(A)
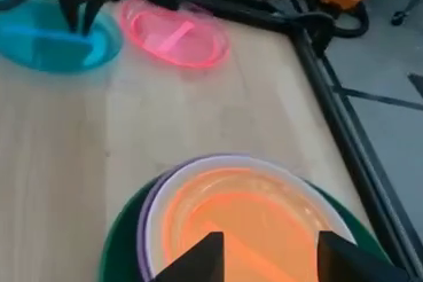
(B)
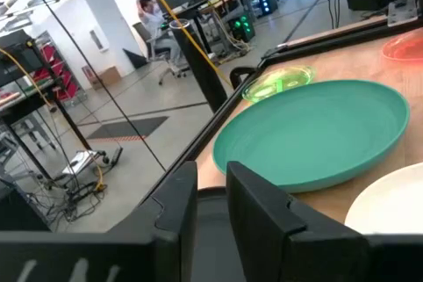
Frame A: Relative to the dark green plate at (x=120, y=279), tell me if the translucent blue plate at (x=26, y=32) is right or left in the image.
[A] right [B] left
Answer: [B] left
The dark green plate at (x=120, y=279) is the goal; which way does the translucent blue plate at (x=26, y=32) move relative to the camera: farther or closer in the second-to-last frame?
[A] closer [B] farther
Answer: [A] closer
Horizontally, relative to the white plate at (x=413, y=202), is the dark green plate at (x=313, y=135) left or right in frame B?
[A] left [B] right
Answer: [A] left
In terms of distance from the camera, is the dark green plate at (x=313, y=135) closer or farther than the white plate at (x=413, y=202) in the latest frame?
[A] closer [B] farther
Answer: [B] farther
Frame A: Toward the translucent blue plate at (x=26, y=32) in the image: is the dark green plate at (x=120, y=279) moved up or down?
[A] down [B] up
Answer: [B] up
